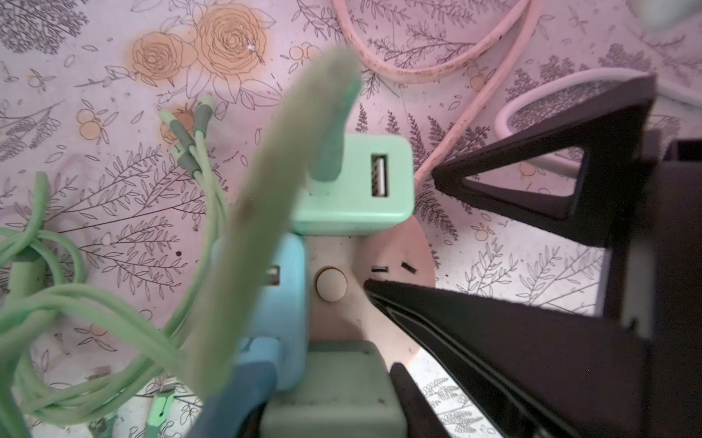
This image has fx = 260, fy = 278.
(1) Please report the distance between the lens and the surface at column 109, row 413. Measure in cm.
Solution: approximately 11.5 centimeters
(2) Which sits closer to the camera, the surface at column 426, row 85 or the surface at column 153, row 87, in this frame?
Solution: the surface at column 153, row 87
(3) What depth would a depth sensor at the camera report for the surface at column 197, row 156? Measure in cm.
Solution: approximately 13.5 centimeters
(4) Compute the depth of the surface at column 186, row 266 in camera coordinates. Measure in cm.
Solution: approximately 13.0 centimeters
